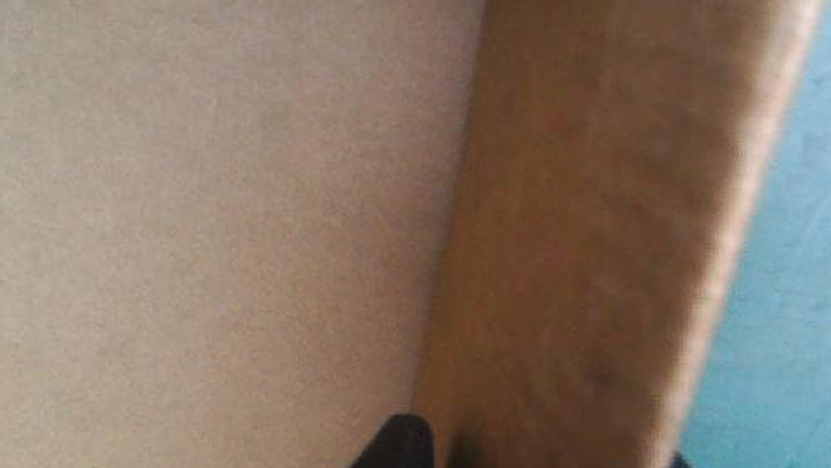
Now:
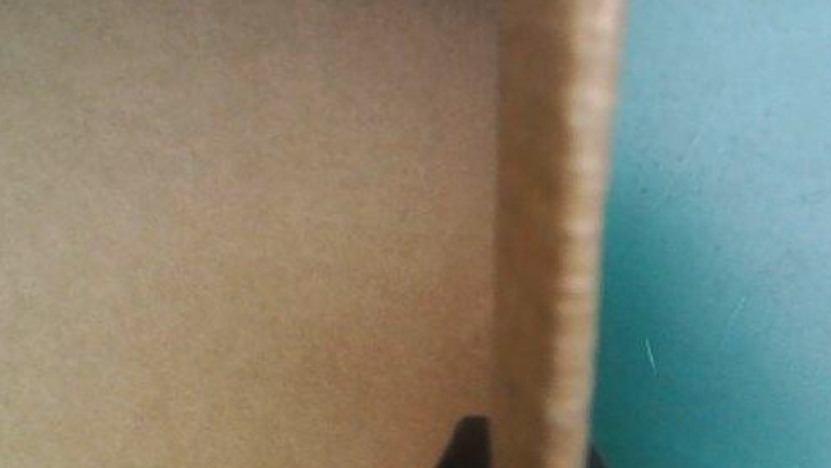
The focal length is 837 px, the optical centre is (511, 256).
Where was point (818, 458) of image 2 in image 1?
out of view
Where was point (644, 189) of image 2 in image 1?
out of view
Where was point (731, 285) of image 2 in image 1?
out of view
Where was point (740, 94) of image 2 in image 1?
out of view
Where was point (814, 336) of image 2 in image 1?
out of view
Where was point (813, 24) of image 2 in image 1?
out of view
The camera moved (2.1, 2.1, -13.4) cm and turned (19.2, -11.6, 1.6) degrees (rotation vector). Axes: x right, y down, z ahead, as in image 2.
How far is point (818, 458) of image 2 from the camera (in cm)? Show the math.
In image 1: out of view, so can't triangulate
Estimated depth ≈ 27.2 cm
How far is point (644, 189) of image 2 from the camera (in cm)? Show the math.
In image 1: out of view, so can't triangulate
Estimated depth ≈ 29.1 cm
